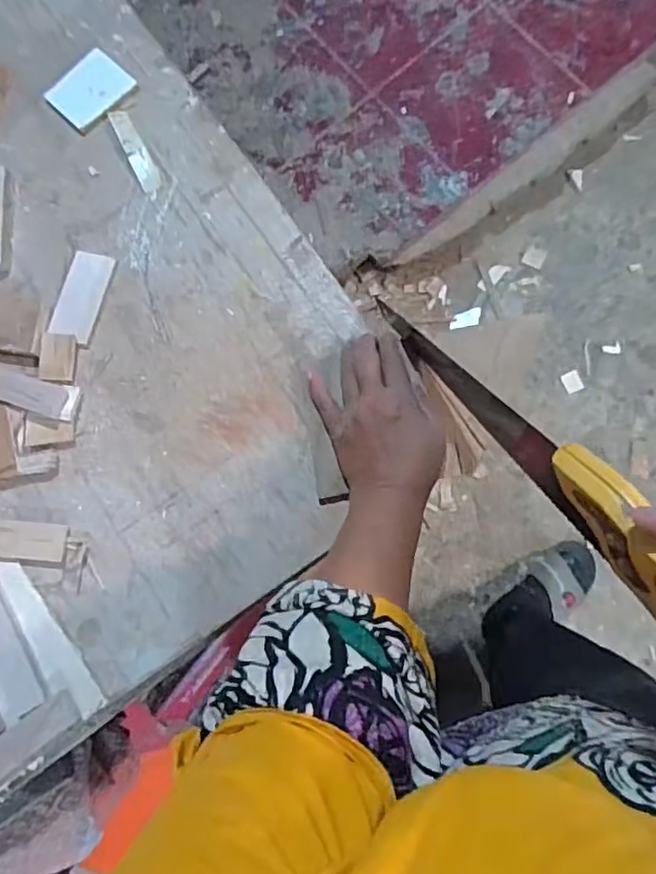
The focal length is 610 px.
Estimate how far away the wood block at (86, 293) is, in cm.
57.0
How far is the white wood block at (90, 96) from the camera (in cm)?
61.4
